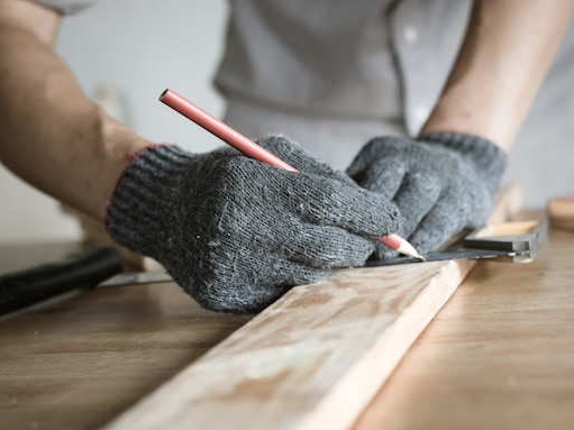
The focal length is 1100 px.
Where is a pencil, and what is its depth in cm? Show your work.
Location: (256, 152)
Opposite edges: (162, 93), (422, 259)
Span in pixels = sqrt((422 - 162)^2 + (259 - 93)^2) = 308 px
Actual span: about 16.7 cm
Distance = focal length * actual span / span in pixels = 1100 * 16.7 / 308 = 59.6 cm
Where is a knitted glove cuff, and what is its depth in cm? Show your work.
Location: (146, 199)
Opposite edges: (128, 247), (166, 145)
Span in pixels = sqrt((166 - 128)^2 + (247 - 145)^2) = 109 px
Actual span: about 6.6 cm
Distance = focal length * actual span / span in pixels = 1100 * 6.6 / 109 = 66.6 cm
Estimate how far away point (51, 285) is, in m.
0.73
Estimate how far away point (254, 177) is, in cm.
59.1
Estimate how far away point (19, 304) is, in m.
0.70
